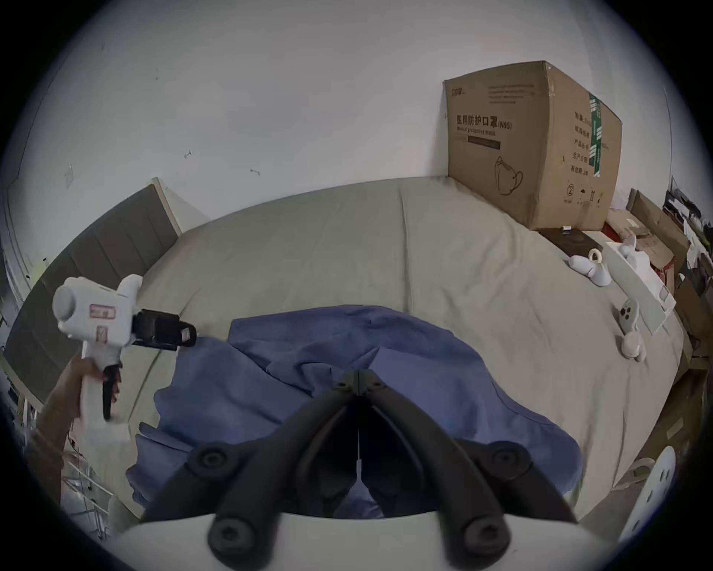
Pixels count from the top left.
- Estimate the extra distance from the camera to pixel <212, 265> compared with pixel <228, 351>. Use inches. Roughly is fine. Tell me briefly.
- Estimated 9 in.
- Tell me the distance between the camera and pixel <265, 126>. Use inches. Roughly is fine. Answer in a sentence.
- It's 27 in away.
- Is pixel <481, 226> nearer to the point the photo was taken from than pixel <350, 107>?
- Yep
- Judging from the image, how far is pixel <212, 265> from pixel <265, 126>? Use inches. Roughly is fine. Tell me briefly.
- Roughly 26 in.
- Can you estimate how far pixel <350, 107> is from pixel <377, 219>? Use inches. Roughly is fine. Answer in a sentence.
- They're about 23 in apart.
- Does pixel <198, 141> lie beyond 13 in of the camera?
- Yep
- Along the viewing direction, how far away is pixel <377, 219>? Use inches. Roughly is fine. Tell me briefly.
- 22 in or so.
